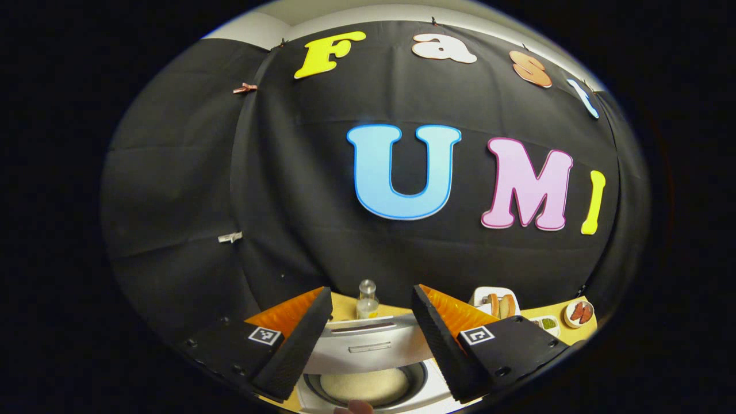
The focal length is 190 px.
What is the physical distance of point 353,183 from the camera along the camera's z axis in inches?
20.74

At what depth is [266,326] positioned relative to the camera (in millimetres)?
75

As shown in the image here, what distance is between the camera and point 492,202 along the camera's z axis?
0.395 m

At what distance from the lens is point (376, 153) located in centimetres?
47.8

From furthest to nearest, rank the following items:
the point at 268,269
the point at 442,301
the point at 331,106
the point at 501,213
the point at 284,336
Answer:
1. the point at 268,269
2. the point at 331,106
3. the point at 501,213
4. the point at 442,301
5. the point at 284,336

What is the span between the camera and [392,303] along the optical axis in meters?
0.520

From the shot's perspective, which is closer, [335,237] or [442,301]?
[442,301]

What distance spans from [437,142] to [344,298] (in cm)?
64.3

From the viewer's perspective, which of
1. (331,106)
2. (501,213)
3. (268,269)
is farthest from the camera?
(268,269)

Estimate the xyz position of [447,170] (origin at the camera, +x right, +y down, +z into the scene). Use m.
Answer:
(0.192, -0.113, 0.414)

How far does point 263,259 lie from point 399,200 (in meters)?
0.622

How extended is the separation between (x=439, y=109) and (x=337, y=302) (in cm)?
75.7

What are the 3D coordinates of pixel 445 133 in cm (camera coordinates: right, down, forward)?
(19.1, -21.9, 39.4)

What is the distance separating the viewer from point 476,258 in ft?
1.343

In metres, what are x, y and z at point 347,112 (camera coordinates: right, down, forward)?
(-0.064, -0.335, 0.481)

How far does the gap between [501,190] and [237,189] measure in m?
0.886

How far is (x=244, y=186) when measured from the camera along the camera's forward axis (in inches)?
23.92

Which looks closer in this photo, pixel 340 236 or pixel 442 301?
pixel 442 301

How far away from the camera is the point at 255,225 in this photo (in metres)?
0.643

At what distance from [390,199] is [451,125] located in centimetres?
27.6

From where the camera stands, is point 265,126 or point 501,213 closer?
point 501,213

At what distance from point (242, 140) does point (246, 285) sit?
0.712 m

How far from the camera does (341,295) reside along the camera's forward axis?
2.021 ft
